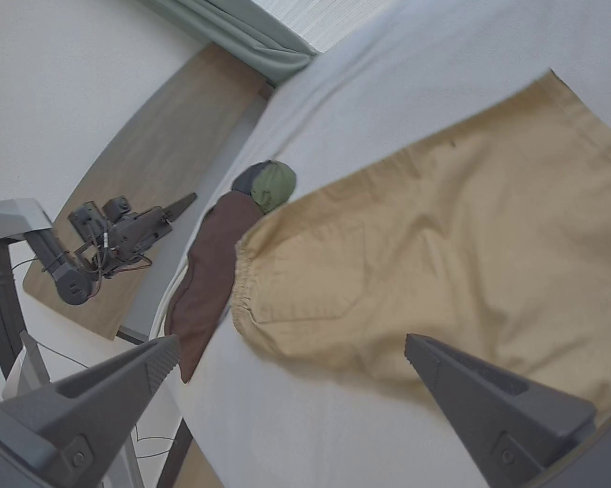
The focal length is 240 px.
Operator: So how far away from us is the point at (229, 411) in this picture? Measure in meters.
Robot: 0.302
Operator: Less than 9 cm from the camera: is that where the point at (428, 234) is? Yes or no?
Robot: No.
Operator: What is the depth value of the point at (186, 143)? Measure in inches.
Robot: 36.7
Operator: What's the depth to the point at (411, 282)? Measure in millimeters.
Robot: 210
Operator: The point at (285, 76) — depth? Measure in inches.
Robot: 43.9
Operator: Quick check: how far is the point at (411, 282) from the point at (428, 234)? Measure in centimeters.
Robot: 4.8
